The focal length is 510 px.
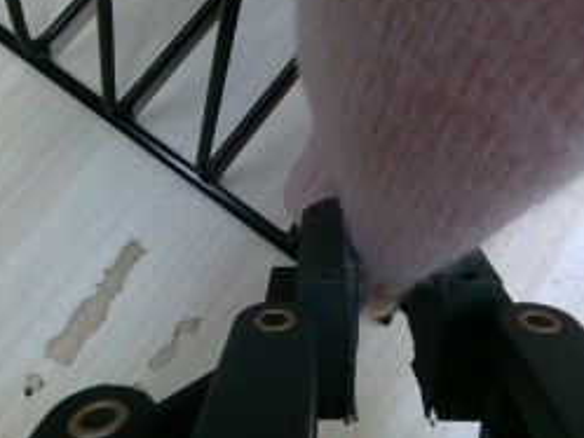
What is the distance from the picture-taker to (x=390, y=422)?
14.1cm

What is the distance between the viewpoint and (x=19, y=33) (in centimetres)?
14.8

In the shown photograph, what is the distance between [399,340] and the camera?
14.0 cm

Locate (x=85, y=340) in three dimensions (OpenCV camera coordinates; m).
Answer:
(-0.057, 0.034, 0.147)

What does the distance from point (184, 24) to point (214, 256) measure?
0.239 feet

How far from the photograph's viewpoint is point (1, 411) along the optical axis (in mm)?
146

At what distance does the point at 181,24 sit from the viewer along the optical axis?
0.159 m

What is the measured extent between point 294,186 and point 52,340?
80 mm

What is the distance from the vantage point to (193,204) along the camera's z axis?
151 millimetres

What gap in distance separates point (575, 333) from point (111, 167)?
0.130 metres

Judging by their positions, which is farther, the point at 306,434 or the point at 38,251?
the point at 38,251

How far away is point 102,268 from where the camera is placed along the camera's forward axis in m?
0.150

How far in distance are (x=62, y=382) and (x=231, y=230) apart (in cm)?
6.2

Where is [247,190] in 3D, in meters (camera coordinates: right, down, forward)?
(-0.013, -0.008, 0.151)

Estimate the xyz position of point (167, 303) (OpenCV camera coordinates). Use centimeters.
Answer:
(-3.5, 2.4, 14.7)

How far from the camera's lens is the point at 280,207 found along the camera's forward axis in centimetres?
15.0

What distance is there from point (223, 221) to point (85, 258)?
0.133 feet

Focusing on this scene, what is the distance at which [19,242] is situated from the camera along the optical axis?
15.2 centimetres

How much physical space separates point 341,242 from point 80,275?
93mm

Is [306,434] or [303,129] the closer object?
[306,434]
